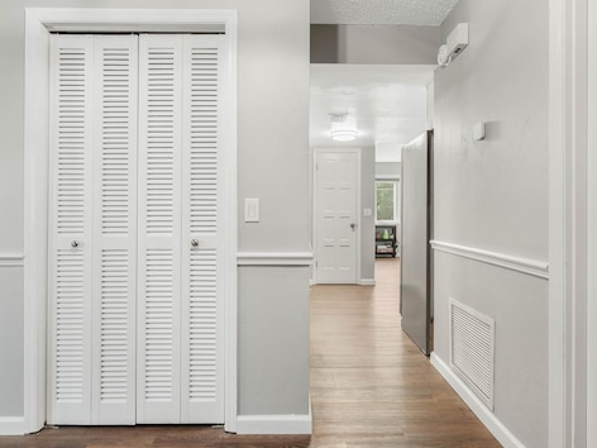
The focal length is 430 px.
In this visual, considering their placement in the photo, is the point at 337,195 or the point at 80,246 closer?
the point at 80,246

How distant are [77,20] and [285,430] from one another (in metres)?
2.30

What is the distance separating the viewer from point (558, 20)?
5.18 ft

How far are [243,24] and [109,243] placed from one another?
131 centimetres

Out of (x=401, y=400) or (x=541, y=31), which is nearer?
(x=541, y=31)

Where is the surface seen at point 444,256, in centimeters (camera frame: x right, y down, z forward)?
(103, 22, 298)

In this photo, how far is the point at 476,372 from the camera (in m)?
2.45

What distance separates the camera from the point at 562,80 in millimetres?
1575

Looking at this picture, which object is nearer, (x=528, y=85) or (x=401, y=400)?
(x=528, y=85)

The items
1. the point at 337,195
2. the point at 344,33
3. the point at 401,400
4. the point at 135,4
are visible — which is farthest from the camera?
the point at 337,195

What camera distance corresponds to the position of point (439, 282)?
3103 mm

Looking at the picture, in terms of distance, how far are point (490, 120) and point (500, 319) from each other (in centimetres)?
104

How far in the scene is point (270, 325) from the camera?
2.20m

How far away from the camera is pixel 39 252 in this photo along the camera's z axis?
2.20 m

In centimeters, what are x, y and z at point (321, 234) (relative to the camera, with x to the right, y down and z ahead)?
(38, 17, 685)

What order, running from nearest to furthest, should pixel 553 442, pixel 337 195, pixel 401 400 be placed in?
pixel 553 442, pixel 401 400, pixel 337 195

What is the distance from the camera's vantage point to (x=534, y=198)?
180 cm

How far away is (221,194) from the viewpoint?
2.21 meters

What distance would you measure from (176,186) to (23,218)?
773 millimetres

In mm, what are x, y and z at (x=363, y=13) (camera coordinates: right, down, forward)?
(451, -1452, 2896)

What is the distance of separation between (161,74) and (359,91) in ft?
7.63

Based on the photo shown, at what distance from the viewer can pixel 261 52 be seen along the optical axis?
2.15 metres

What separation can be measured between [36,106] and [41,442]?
1.65 metres
